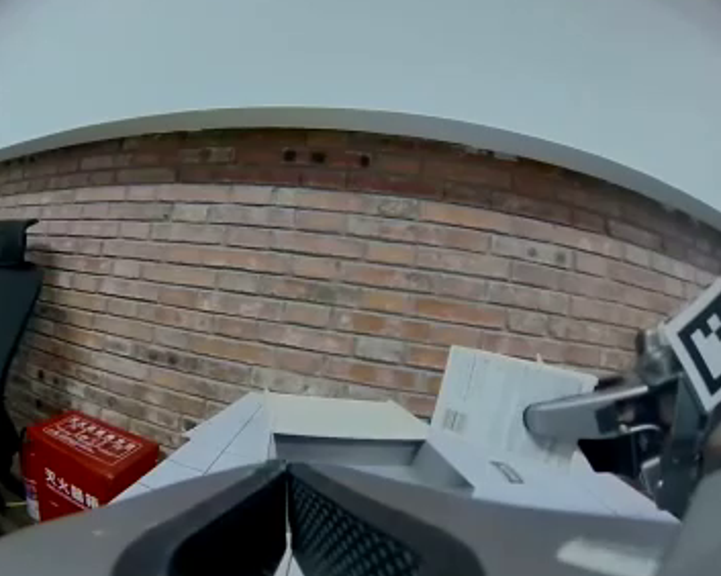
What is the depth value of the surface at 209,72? 63.5 centimeters
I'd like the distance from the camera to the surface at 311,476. 9.1 centimeters
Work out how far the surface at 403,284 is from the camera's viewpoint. 75.8 centimeters
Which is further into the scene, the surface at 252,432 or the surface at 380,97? The surface at 380,97
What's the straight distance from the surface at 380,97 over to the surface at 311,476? 74.0 centimeters
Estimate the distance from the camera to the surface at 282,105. 63.6 centimeters
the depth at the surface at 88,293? 70.9 centimeters
